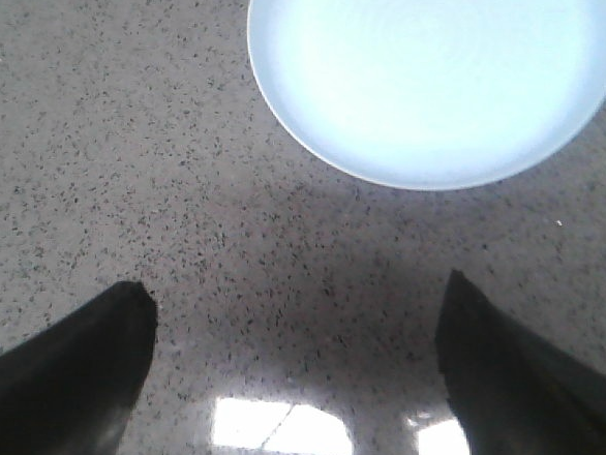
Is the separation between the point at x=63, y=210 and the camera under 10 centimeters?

no

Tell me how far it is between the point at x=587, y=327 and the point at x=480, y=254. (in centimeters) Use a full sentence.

As the crow flies, the point at x=587, y=327 to the point at x=480, y=254 is 5.4 centimeters.

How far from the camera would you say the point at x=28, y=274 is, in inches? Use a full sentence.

Looking through the camera, the point at x=28, y=274 is about 10.8 inches away.

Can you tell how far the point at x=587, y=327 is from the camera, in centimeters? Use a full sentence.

The estimated depth of the point at x=587, y=327 from the camera is 23.1 centimeters.

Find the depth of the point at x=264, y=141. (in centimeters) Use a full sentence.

The point at x=264, y=141 has a depth from the camera of 27.4 centimeters.

